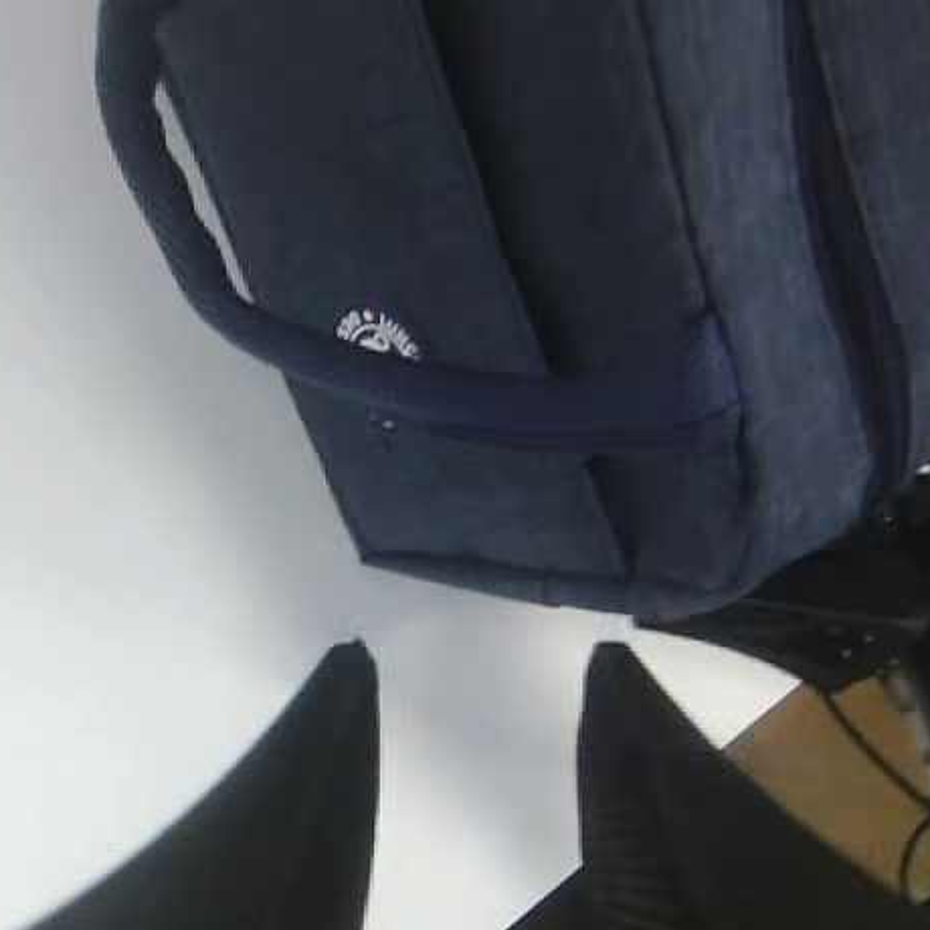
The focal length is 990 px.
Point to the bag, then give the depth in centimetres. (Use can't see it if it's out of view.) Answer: (625, 302), 19 cm
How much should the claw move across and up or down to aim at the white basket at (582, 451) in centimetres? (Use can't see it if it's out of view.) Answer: can't see it
